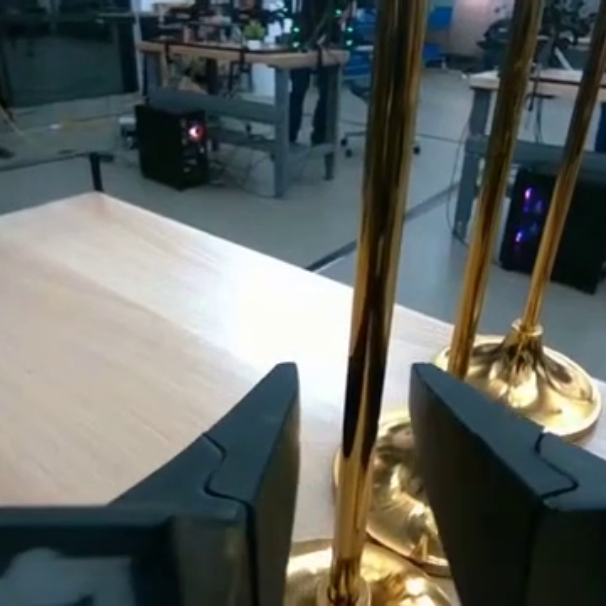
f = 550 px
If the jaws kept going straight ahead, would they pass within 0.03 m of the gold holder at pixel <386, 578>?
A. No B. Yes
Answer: A
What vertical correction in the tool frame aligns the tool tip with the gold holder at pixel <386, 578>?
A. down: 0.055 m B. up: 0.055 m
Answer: A
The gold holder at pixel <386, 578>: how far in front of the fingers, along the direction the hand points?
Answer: 0.005 m
